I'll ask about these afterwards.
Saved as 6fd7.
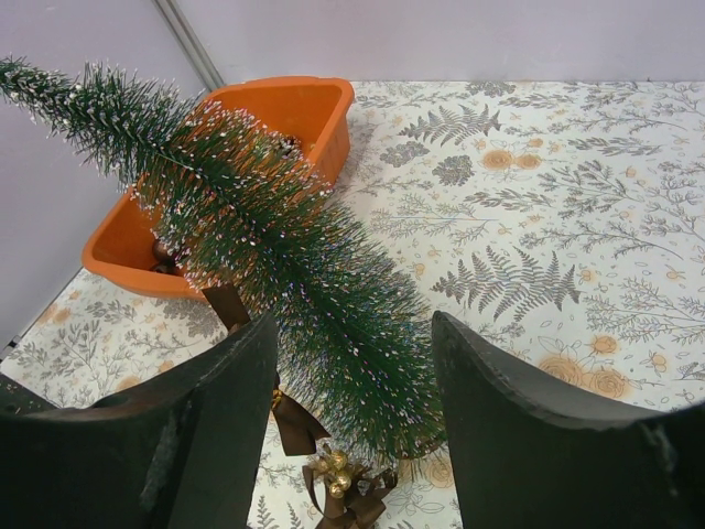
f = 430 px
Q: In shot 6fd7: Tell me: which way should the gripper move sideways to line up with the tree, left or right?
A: Left
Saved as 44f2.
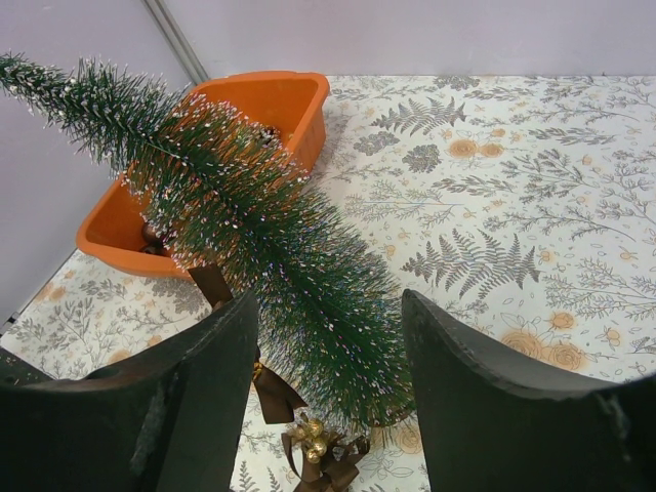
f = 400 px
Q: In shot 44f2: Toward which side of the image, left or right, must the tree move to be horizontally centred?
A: Right
